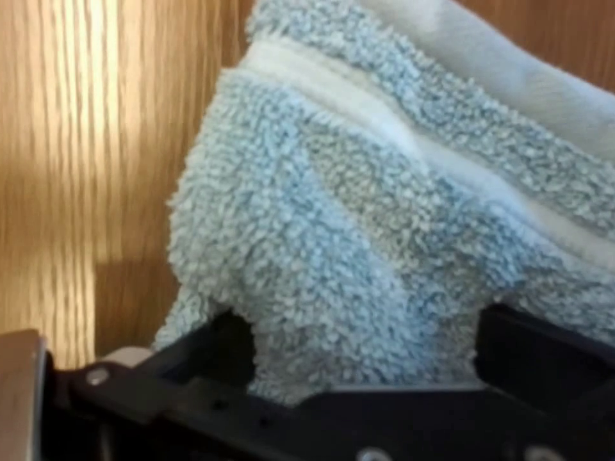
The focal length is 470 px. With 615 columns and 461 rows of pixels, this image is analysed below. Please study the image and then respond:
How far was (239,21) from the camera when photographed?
0.128m

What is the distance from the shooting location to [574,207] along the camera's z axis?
0.436 feet

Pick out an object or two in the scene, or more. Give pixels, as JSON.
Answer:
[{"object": "towel", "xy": [321, 250]}]

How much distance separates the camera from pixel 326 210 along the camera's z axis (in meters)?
0.128

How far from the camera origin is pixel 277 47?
12.6cm

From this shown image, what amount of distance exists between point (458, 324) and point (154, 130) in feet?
0.333

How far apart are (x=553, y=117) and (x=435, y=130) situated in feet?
0.100

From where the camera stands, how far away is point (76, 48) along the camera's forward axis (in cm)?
12.3

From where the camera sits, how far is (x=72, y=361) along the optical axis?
0.448 ft

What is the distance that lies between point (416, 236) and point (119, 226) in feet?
0.272

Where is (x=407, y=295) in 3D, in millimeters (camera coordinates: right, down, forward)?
(28, 18, 133)

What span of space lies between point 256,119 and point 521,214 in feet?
0.249

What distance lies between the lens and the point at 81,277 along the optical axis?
5.21 inches

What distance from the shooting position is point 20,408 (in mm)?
80

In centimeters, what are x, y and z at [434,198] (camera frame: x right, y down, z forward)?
(3.3, -0.8, 12.6)
